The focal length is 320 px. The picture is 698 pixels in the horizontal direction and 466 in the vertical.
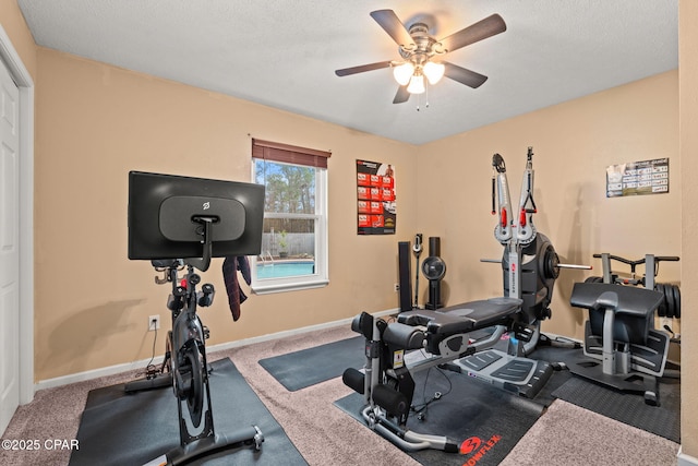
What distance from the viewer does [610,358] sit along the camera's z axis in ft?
8.05

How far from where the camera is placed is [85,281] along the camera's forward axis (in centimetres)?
254

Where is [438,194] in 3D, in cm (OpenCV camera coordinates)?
(130, -55, 459)

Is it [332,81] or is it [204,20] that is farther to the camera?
[332,81]

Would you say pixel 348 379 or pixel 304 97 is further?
pixel 304 97

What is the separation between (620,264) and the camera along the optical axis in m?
3.01

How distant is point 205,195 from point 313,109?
7.91 feet

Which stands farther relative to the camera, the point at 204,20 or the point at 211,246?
the point at 204,20

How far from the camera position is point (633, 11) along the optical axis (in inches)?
78.3

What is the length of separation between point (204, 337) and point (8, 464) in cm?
113

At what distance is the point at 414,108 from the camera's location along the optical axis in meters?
3.51

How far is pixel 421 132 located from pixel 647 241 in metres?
2.65

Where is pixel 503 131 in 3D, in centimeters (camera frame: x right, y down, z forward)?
(187, -123, 386)

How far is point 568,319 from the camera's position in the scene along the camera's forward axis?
3.32m

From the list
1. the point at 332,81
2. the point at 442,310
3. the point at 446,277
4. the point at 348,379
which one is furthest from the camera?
the point at 446,277

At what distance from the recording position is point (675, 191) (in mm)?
2695

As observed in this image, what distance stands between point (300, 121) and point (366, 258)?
75.5 inches

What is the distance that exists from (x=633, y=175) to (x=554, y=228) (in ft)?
2.64

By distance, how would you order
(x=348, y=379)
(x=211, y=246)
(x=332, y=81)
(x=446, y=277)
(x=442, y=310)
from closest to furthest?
(x=211, y=246) → (x=348, y=379) → (x=442, y=310) → (x=332, y=81) → (x=446, y=277)

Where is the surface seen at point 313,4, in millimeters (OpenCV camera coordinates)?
(-216, -1389, 1943)

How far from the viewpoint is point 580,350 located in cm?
305

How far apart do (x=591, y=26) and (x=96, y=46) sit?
352 centimetres

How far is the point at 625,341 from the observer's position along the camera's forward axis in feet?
8.03
